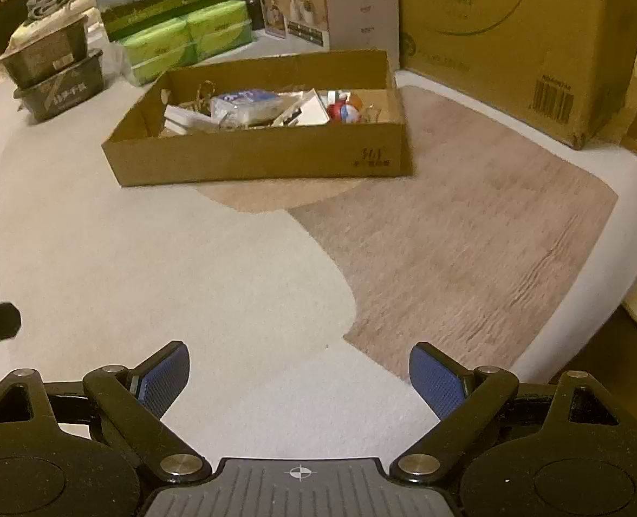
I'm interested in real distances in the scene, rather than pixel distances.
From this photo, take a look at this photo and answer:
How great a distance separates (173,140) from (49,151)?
34.1 centimetres

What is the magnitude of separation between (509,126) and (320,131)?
0.883 ft

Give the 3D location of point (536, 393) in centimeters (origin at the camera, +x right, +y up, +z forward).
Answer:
(5.1, -3.2, 8.1)

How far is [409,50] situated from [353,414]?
547 millimetres

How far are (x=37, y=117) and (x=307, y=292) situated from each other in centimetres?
72.4

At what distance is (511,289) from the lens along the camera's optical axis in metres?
0.304

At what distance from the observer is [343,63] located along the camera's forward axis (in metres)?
0.522

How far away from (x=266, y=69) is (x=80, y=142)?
0.322 m

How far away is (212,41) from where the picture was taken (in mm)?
698

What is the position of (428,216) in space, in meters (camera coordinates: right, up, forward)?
(0.105, 0.040, 0.374)

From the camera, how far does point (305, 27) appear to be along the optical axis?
530mm

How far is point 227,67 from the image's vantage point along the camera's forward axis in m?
0.535

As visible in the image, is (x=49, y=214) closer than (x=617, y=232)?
No

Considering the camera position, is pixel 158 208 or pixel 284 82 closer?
pixel 158 208

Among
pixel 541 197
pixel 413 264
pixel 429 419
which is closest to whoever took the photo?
pixel 429 419

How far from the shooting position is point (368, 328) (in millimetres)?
300

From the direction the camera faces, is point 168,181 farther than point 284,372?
Yes

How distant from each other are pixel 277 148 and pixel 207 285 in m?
0.156

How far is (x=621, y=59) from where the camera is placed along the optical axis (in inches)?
15.07

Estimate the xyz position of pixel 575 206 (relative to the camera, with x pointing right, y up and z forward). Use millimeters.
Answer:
(269, 53, 359)

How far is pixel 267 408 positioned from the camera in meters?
0.263

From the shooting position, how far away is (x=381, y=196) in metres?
0.399

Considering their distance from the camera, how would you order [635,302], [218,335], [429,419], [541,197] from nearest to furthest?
[429,419] < [218,335] < [541,197] < [635,302]
